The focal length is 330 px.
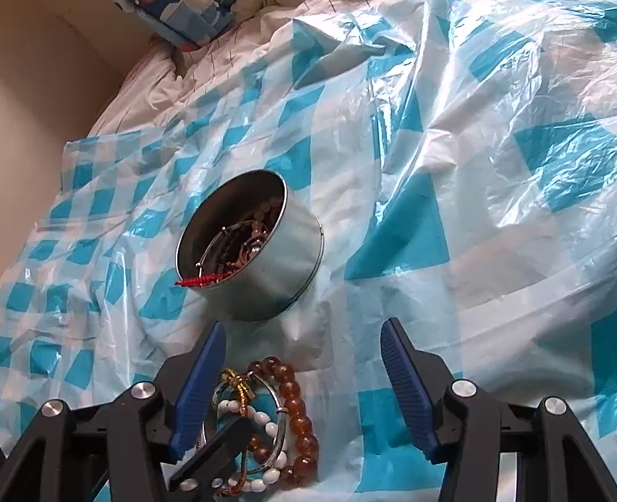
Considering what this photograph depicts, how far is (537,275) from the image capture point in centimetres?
11.0

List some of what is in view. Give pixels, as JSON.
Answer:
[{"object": "red cord", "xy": [201, 282]}, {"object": "amber bead bracelet", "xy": [302, 427]}]

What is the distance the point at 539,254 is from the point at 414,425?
89 mm

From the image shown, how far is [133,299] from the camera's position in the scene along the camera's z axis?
29.9cm

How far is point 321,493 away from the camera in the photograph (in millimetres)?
126

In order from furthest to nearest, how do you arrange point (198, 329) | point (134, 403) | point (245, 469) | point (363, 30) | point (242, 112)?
point (242, 112), point (363, 30), point (198, 329), point (245, 469), point (134, 403)

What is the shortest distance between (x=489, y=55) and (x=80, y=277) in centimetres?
59.0

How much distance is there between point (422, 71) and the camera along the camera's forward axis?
0.222m

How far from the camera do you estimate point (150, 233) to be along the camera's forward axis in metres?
0.374

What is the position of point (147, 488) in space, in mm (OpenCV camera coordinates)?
(-30, 45, 44)

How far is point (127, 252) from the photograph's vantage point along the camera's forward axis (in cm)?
34.5

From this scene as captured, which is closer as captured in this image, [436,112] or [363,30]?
[436,112]

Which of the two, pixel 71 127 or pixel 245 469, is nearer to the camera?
pixel 245 469

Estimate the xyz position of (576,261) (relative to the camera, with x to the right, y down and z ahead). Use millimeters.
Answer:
(106, 5, 97)

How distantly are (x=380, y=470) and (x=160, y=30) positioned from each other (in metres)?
1.009

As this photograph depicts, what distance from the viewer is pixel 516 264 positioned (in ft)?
0.392

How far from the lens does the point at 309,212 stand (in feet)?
0.758

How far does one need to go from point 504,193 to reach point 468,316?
62 millimetres
